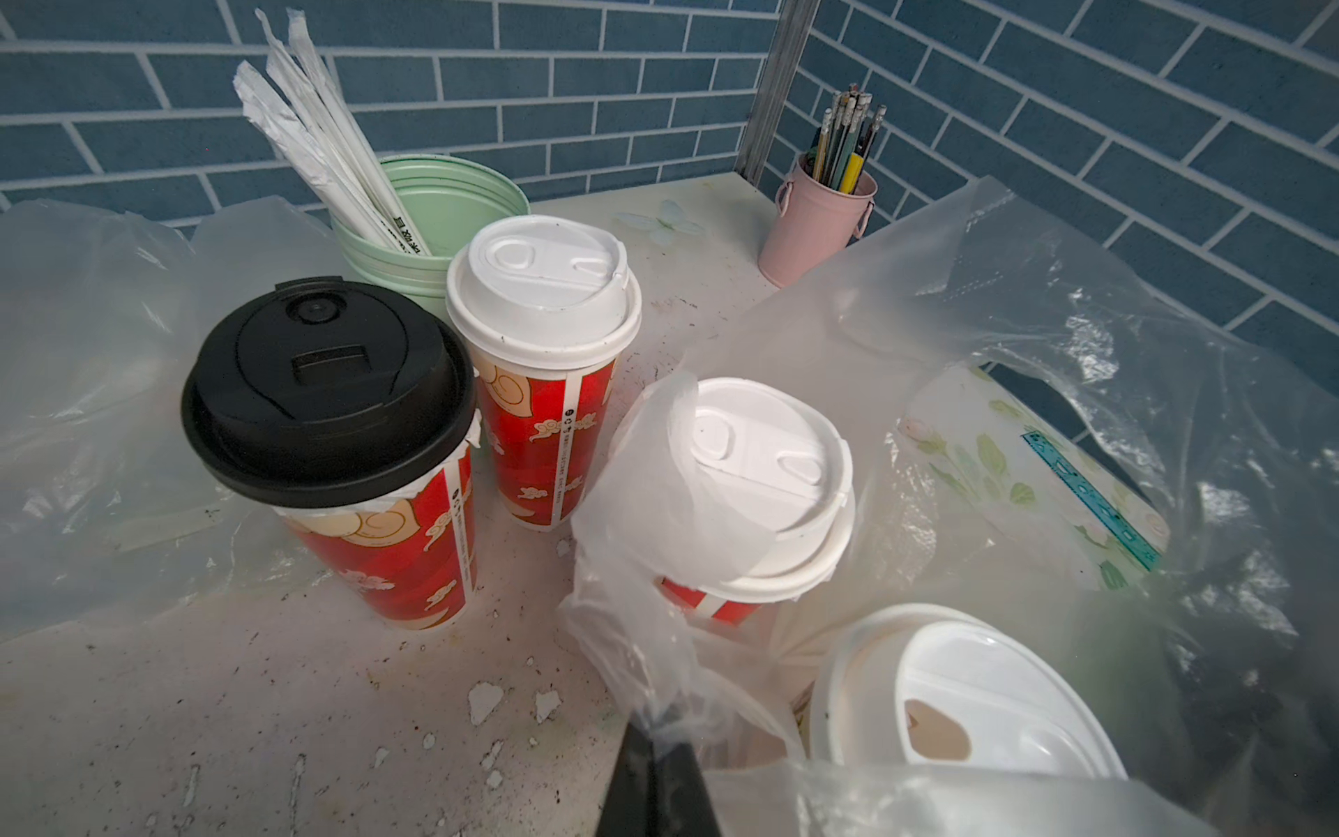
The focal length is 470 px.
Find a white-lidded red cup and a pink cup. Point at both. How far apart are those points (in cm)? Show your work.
White-lidded red cup: pixel (541, 283), depth ≈ 19.6 cm
Pink cup: pixel (825, 216), depth ≈ 51.2 cm
Offset across the image ≈ 29.1 cm
Depth offset = 51.2 − 19.6 = 31.6 cm
Distance = √(offset across the image² + depth offset²) = √(29.1² + 31.6²) = 43.0 cm
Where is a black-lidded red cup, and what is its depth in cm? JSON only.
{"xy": [328, 399], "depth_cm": 14.3}
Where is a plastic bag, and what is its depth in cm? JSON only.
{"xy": [123, 527], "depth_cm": 27.7}
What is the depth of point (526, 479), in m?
0.283
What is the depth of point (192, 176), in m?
0.403
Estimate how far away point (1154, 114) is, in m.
0.432
